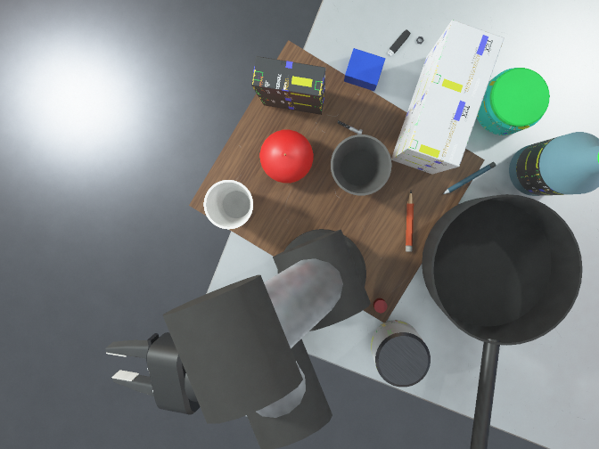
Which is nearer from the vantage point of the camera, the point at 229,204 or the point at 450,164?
the point at 450,164

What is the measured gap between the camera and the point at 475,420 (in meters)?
0.928

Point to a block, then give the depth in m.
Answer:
[364, 69], 0.994 m

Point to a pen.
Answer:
(470,177)

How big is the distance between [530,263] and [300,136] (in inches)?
15.20

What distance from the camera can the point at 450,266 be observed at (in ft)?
3.434

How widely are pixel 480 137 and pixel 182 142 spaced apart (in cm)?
84.7

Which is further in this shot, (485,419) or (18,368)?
(18,368)

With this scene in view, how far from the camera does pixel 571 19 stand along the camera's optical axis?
103.6 centimetres

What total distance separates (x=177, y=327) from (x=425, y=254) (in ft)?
1.575

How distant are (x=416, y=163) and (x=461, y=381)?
33.9 cm

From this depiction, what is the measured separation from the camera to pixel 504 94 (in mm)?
943

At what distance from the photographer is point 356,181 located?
41.27 inches

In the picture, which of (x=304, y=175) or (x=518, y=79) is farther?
(x=304, y=175)

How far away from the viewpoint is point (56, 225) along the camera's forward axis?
1710 mm

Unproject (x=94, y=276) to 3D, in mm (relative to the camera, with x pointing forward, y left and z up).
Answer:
(1710, 484, -123)

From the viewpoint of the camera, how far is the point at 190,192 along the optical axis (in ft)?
5.565

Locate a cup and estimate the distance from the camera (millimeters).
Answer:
(361,165), 1047 millimeters

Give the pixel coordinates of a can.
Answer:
(399, 354)

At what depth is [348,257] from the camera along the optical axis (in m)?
0.924

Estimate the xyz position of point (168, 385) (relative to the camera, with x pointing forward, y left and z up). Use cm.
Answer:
(91.2, 16.5, -20.3)
